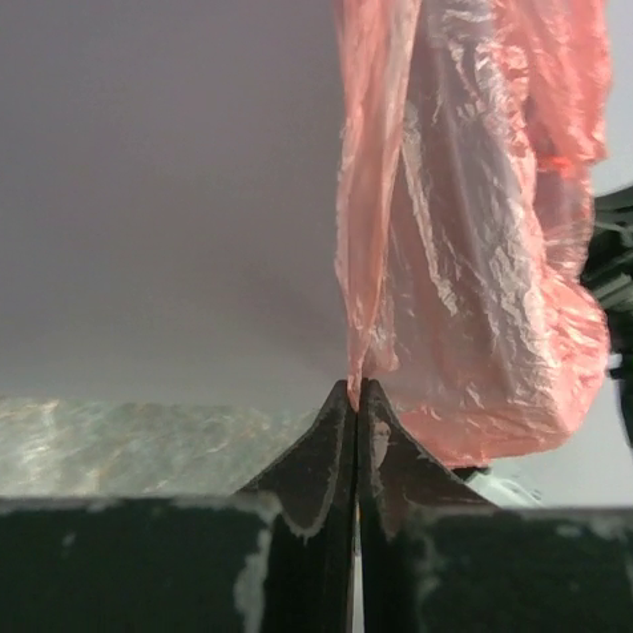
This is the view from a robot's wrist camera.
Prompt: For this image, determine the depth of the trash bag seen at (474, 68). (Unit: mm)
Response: 111 mm

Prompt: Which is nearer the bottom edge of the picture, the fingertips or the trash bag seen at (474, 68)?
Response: the fingertips

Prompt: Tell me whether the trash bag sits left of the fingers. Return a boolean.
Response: false

